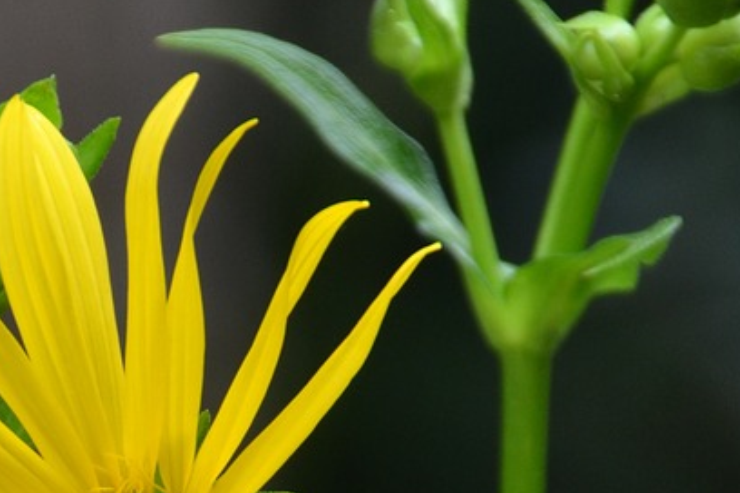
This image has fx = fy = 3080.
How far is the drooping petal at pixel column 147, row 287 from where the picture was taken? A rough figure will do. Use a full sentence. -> The drooping petal at pixel column 147, row 287 appears at a camera distance of 236 millimeters.
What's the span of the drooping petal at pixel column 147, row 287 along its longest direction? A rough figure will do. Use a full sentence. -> The longest visible dimension of the drooping petal at pixel column 147, row 287 is 31 millimeters.
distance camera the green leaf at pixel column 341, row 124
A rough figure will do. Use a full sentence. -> Along the camera's viewing axis, the green leaf at pixel column 341, row 124 is 258 millimeters out.
